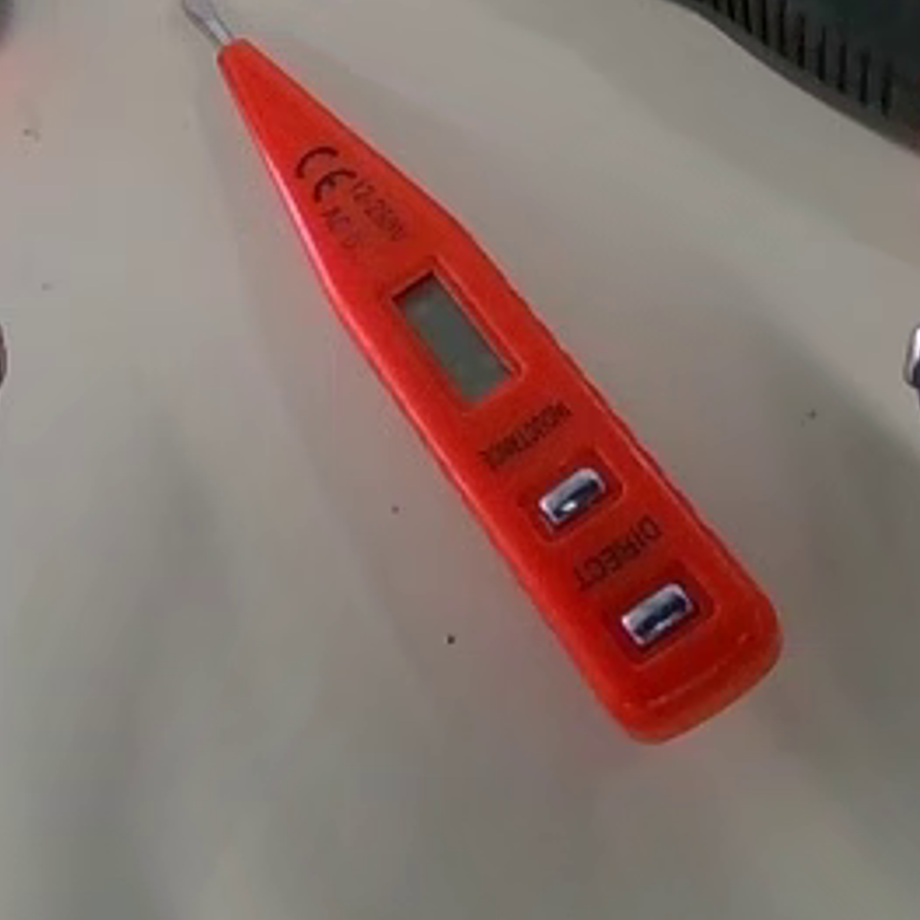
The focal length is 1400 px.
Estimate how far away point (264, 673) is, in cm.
13.7
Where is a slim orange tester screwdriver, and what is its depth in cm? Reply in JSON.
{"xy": [641, 592], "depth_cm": 12.1}
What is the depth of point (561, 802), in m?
0.12
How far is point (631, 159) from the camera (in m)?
0.16
